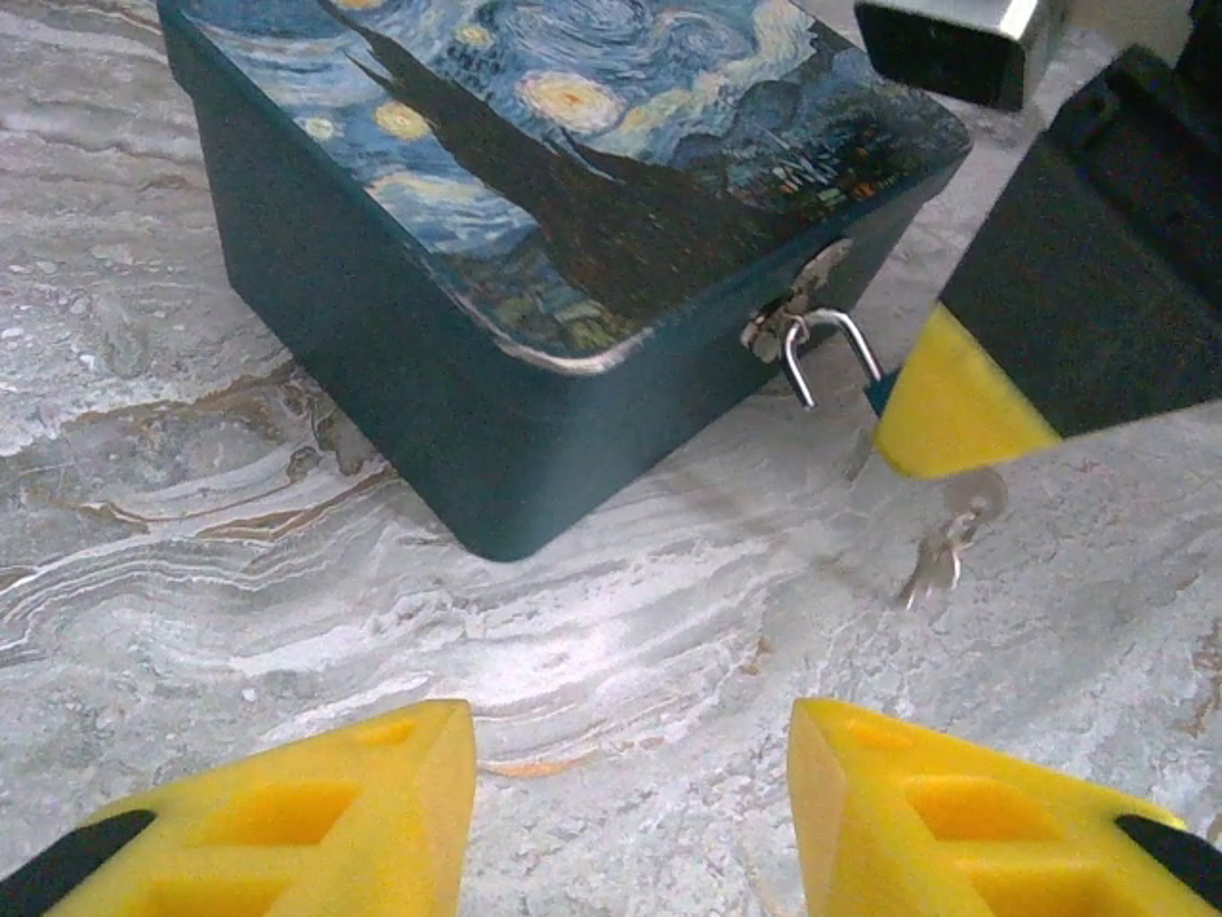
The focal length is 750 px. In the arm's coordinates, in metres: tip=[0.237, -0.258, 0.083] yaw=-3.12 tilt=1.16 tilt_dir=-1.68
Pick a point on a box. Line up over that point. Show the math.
Box: pixel (516, 220)
Where the gripper would land: (517, 851)
Gap right in the picture ≈ -0.023 m
Gap up in the picture ≈ 0.089 m
Picture right, in the arm's axes = (cos(yaw), sin(yaw)) = (cos(-3.12), sin(-3.12)) = (-1.000, -0.022)
Picture up, in the arm's axes = (-sin(yaw), cos(yaw)) = (0.022, -1.000)
Move = gap right * picture right + gap up * picture up = -0.023 * (-1.000, -0.022) + 0.089 * (0.022, -1.000) = (0.025, -0.088) m
New position = tip + move = (0.237, -0.258) + (0.025, -0.088) = (0.262, -0.346) m
Length of the move = sqrt(0.025^2 + (-0.088)^2) = 0.091 m
Lined up before the move (within 0.02 m)? 0.091 >= 0.02, so no
